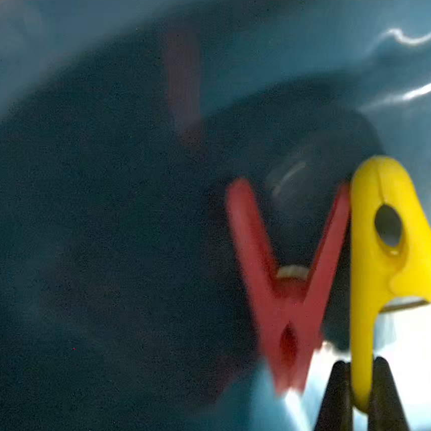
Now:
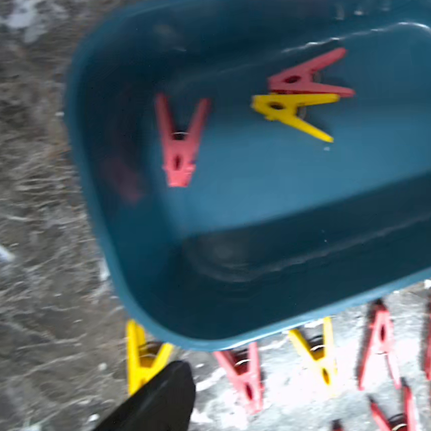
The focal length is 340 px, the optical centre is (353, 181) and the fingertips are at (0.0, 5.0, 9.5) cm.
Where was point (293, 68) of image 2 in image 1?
out of view
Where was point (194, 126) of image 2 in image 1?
[325, 257]
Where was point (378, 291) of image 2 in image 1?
out of view
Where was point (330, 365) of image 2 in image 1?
out of view
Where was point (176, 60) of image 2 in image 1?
[286, 98]
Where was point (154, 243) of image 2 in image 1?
out of view
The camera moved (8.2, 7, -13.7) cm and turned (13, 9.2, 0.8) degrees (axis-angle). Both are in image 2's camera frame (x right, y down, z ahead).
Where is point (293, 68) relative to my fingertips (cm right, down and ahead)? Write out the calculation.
Match in image 1: out of view, so can't triangulate
Estimated depth: about 22.5 cm
Right of the camera: about -4.0 cm
Down from the camera: about -7.0 cm
From the fingertips = (right, down, depth) - fingertips = (-4.0, -7.0, 22.5) - (0.0, 5.0, 9.5) = (-4.0, -12.0, 13.0) cm
If I closed now, would that point be between the fingertips? no
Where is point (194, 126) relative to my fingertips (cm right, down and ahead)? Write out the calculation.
Match in image 1: (325, 257)
Lens distortion: small
Corrected for the turn = (325, 257) rotated by (-13, -9.2, -0.8) degrees = (266, 348)
Parallax in y = 348 - 126 = 222 px
Pixels from centre = 348 - 181 = 167 px
Depth = (focal length * move down - pixels from centre * move ahead) / parallax = (340 * 7 - 167 * (-13.7)) / 222 = (2380 - (-2287.9)) / 222 = 4667.9 / 222 = 21.0 cm
Right of the camera: about -9.8 cm
Down from the camera: about -3.2 cm
From the fingertips = (right, down, depth) - fingertips = (-9.8, -3.2, 21.0) - (0.0, 5.0, 9.5) = (-9.8, -8.2, 11.5) cm
If I closed now, would that point be between the fingertips? no
